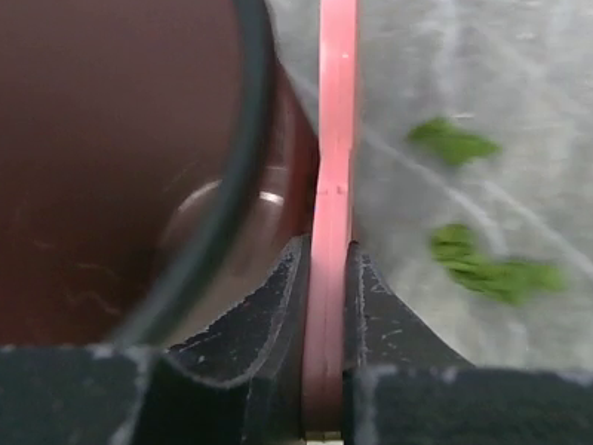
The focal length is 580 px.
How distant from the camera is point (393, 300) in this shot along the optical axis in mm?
100

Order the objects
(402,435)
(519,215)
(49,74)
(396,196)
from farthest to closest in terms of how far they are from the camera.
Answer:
1. (396,196)
2. (519,215)
3. (49,74)
4. (402,435)

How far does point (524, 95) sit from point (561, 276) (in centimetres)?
12.7

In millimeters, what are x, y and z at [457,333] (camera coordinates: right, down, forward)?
(101, 69, 358)

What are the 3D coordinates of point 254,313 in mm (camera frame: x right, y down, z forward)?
(-6, 14, 95)

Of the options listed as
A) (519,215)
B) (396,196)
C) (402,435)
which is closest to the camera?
(402,435)

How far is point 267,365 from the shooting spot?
7.2 cm

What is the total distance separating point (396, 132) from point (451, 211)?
0.230 ft

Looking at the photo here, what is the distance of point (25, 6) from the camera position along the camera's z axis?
0.796 ft

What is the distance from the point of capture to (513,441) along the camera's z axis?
0.032 m

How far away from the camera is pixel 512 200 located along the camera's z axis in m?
0.368

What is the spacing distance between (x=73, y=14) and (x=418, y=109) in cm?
24.0

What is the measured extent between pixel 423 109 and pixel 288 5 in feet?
0.486

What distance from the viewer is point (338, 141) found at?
0.143m

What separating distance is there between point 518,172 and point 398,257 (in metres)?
0.098

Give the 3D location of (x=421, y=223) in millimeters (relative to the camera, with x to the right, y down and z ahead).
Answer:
(84, 0, 383)

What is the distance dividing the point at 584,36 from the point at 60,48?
33.4cm

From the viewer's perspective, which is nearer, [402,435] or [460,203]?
[402,435]

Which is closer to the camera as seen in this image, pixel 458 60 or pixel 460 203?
pixel 460 203

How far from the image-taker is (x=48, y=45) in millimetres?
256

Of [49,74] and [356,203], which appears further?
[356,203]

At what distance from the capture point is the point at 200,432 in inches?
1.77

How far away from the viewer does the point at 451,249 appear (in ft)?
1.205
